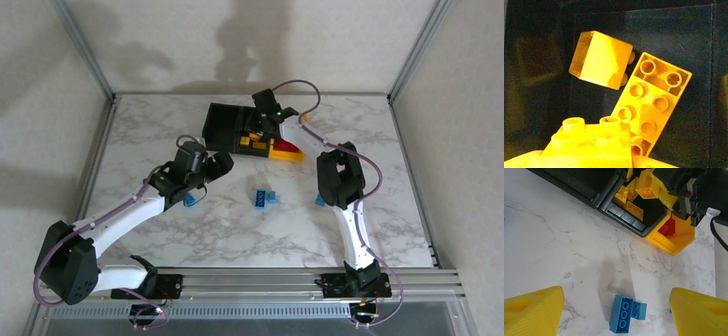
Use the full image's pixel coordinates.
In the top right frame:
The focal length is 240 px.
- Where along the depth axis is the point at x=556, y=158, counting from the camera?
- In camera coordinates, the point at x=556, y=158 has a depth of 7.2 cm.
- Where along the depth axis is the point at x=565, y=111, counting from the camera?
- In camera coordinates, the point at x=565, y=111 has a depth of 17.7 cm.
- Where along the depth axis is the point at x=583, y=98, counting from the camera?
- In camera coordinates, the point at x=583, y=98 has a depth of 18.1 cm.
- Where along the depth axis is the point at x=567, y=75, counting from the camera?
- In camera coordinates, the point at x=567, y=75 has a depth of 17.8 cm.
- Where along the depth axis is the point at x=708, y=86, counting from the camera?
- In camera coordinates, the point at x=708, y=86 has a depth of 15.7 cm.
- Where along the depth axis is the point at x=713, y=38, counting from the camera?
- In camera coordinates, the point at x=713, y=38 has a depth of 15.7 cm.
